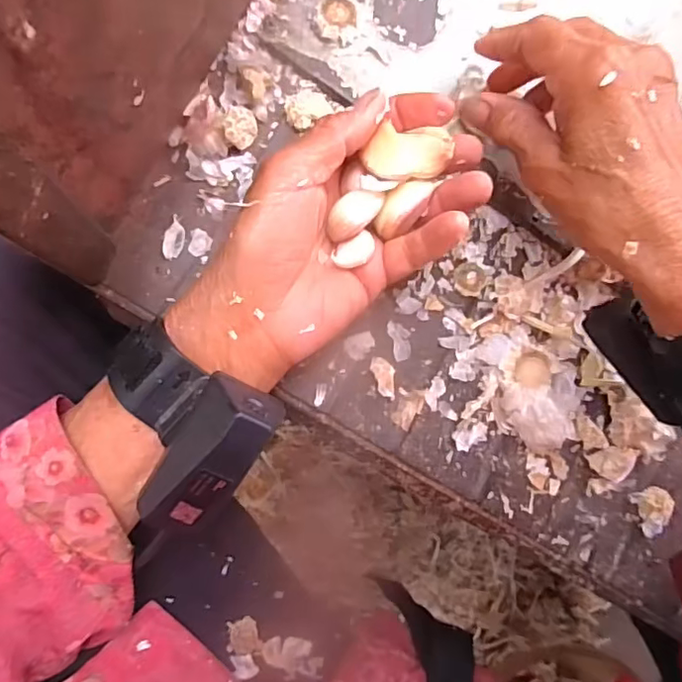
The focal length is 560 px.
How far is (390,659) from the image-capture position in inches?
15.04

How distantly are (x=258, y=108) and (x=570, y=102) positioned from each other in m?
0.155

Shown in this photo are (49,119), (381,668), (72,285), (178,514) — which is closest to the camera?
(49,119)

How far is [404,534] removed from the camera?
640 mm

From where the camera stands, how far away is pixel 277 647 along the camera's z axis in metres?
0.348

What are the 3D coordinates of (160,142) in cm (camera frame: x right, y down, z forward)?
(-9.1, -10.1, 28.0)

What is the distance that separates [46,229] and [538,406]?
0.259m

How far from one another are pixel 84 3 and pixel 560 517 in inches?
13.10

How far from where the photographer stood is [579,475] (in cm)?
34.0

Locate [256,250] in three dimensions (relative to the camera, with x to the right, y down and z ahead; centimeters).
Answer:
(-3.5, -3.7, 23.2)

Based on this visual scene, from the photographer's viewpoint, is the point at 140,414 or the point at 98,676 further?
the point at 98,676

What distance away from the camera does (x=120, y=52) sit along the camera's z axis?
188 millimetres

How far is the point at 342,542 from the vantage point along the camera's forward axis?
0.614 meters

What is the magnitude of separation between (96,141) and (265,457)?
0.484 metres

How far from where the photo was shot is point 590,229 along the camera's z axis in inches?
10.13

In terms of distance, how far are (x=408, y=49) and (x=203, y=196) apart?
14.6 cm

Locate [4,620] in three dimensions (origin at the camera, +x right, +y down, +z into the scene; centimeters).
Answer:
(-15.0, 12.4, 23.7)

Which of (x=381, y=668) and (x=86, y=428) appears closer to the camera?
(x=86, y=428)

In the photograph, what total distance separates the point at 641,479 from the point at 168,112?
34.0 cm

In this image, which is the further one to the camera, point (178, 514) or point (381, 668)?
point (381, 668)

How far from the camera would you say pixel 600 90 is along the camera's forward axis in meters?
0.241

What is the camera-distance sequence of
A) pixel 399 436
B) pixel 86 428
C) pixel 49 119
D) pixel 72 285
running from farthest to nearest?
pixel 399 436, pixel 72 285, pixel 86 428, pixel 49 119

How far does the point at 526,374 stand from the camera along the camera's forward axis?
1.058 feet
